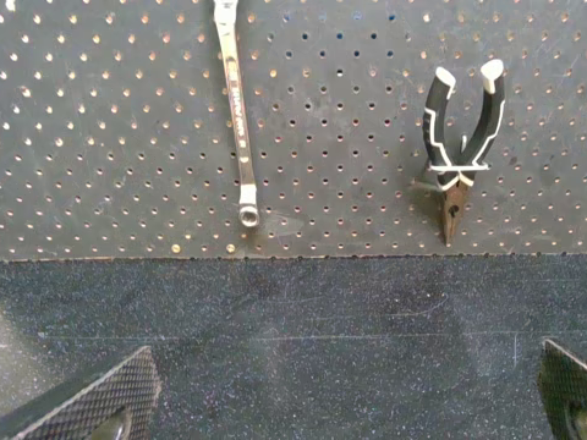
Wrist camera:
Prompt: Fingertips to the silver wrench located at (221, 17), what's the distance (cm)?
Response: 26.1 centimeters

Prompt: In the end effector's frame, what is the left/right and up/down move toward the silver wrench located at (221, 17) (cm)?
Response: Left 9.5 centimeters and up 7.8 centimeters

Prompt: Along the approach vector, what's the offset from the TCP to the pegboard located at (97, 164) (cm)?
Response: 23.9 centimeters

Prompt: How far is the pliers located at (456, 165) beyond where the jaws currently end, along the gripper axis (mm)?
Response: 236 millimeters

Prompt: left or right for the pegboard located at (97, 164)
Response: Left

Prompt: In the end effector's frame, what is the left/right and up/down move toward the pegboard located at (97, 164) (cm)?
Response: Left 22.2 centimeters and down 3.3 centimeters

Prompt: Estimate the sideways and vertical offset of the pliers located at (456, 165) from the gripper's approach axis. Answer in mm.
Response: Right 79 millimeters and down 27 millimeters

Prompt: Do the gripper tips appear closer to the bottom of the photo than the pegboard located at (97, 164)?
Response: Yes

